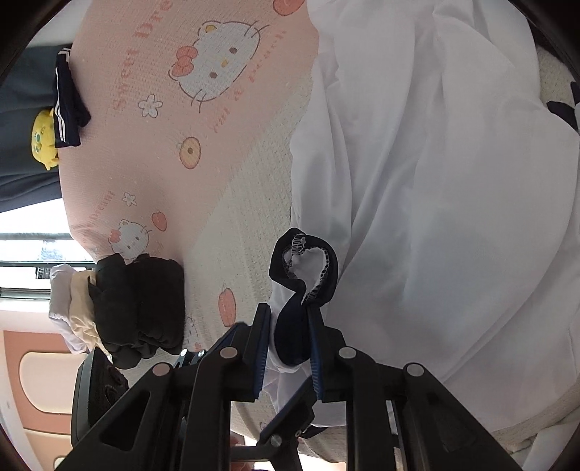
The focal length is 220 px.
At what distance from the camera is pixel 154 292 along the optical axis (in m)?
0.413

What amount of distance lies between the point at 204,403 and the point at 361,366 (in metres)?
0.051

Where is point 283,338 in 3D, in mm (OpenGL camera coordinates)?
(-3, -43, -103)

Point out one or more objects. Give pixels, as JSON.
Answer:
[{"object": "white shirt", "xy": [417, 181]}, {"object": "little yellow plush toy", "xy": [44, 140]}]

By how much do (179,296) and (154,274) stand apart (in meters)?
0.076

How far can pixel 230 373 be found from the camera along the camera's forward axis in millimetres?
67

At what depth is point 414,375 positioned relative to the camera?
0.190ft

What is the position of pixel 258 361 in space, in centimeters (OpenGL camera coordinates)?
(-1.2, -4.1, -7.5)

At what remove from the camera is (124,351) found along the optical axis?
0.370 meters

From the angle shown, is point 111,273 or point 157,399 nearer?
point 157,399

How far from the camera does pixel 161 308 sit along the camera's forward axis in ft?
1.361

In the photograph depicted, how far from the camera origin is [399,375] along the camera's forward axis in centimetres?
6.2

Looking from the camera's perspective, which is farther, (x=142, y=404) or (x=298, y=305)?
(x=298, y=305)

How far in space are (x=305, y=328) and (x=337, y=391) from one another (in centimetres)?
4.4

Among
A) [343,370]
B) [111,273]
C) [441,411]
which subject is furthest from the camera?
[111,273]

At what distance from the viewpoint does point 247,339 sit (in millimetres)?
85

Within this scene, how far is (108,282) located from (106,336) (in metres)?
0.117

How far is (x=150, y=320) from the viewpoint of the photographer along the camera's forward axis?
38.9 centimetres
